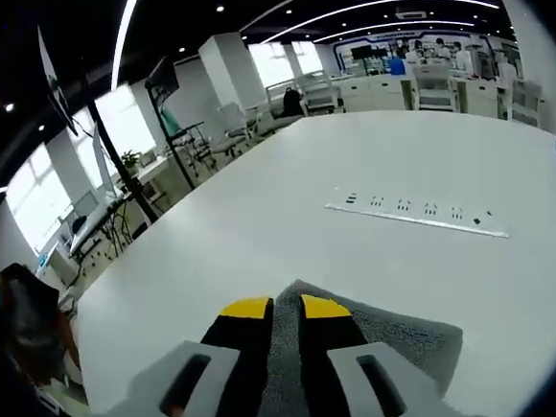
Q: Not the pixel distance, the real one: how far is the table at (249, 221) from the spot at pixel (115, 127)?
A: 4.53 meters
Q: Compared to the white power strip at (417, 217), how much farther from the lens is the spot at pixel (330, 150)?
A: 0.27 meters
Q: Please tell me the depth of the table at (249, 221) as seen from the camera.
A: 0.36 meters
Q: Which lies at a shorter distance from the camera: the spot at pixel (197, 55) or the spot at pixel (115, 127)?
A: the spot at pixel (115, 127)
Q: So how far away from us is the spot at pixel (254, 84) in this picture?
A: 3.74 meters
